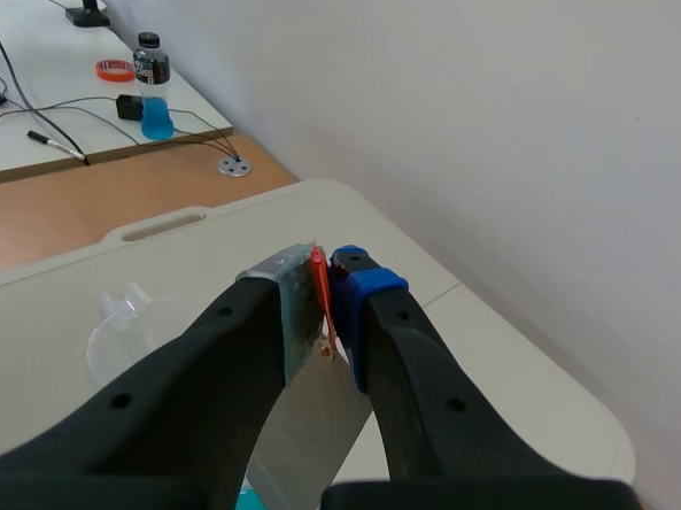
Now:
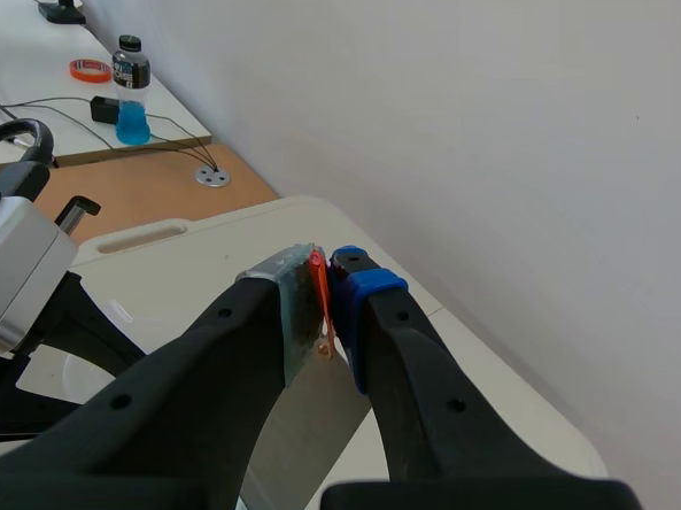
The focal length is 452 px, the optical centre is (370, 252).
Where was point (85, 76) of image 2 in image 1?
[111, 76]
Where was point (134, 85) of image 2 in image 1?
[155, 81]
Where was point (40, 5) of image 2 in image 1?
[67, 10]
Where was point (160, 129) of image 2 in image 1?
[183, 123]
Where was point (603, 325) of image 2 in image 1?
[628, 297]
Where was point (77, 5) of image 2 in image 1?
[101, 7]
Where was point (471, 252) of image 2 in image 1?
[490, 228]
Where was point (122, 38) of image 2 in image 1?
[141, 35]
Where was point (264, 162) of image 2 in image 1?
[284, 149]
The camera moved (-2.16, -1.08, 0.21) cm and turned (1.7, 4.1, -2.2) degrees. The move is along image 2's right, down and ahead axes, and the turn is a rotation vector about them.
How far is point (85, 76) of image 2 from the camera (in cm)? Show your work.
Match in image 1: (111, 76)
Lens distortion: small
With the camera's turn undone = (111, 76) rotated by (-1.7, -4.1, 2.2) degrees = (77, 73)
Disparity in x = 77 - 85 = -8 px, too small to triangulate
Depth ≈ 111.0 cm
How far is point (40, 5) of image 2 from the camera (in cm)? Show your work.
Match in image 1: (67, 10)
Lens distortion: small
With the camera's turn undone = (67, 10) rotated by (-1.7, -4.1, 2.2) degrees = (33, 3)
Disparity in x = 33 - 40 = -7 px, too small to triangulate
Depth ≈ 129.7 cm
